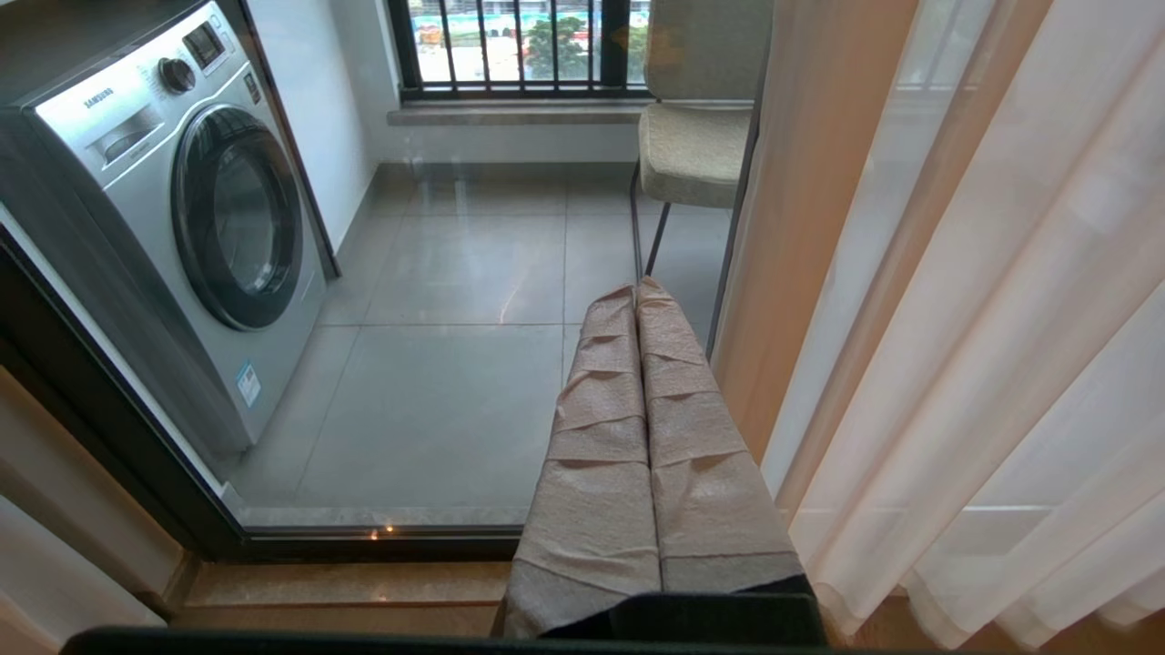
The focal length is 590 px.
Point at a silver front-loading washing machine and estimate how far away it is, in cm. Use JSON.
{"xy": [164, 121], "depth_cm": 101.2}
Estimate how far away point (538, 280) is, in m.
1.776
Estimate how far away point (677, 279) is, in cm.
171.2
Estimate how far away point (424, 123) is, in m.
2.033
